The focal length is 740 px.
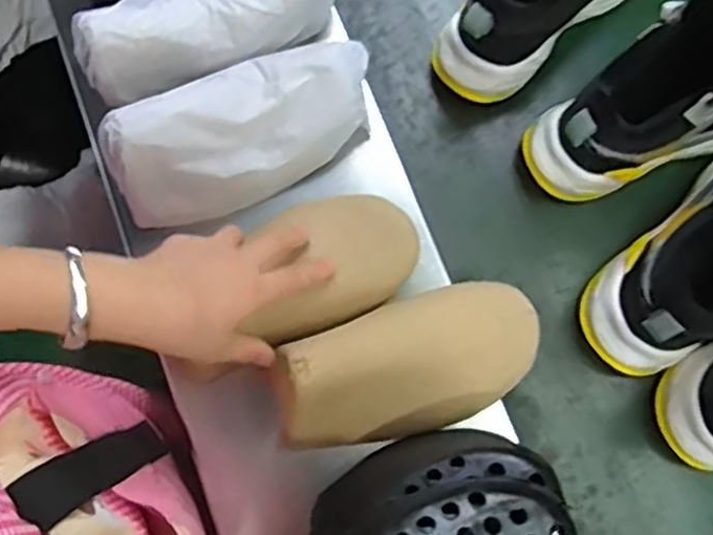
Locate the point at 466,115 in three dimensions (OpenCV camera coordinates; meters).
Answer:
(0.096, -0.133, 0.653)

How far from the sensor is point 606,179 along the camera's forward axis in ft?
1.969

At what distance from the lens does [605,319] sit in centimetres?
57.7

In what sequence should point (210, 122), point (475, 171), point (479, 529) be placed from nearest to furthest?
point (479, 529)
point (210, 122)
point (475, 171)

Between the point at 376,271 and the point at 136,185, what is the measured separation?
0.194 metres

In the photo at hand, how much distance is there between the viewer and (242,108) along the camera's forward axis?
21.97 inches

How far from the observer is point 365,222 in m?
0.559

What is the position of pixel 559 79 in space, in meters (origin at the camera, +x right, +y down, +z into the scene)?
(0.183, -0.170, 0.676)

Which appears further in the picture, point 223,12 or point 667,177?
point 667,177

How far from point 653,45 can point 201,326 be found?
0.378 meters

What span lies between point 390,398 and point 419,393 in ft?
0.072

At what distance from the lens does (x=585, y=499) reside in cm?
58.0

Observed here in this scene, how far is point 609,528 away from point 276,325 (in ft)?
0.991

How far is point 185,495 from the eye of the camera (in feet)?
1.826

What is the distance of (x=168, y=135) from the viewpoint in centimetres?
53.2

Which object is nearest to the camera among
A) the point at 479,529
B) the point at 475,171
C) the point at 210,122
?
the point at 479,529

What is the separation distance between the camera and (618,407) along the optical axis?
0.598 m

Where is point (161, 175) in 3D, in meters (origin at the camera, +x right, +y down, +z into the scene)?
(-0.147, -0.069, 0.549)

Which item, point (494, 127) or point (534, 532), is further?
point (494, 127)

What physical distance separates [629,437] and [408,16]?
406 millimetres

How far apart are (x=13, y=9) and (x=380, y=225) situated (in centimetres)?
68.1

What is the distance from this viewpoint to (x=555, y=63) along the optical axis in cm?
67.1

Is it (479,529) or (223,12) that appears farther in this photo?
(223,12)
